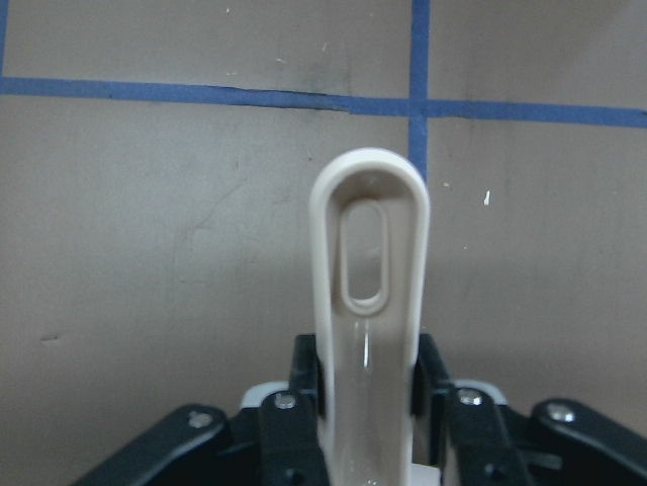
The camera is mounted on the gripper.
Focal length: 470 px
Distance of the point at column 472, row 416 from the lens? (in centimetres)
10.2
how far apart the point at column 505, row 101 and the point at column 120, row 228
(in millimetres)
221
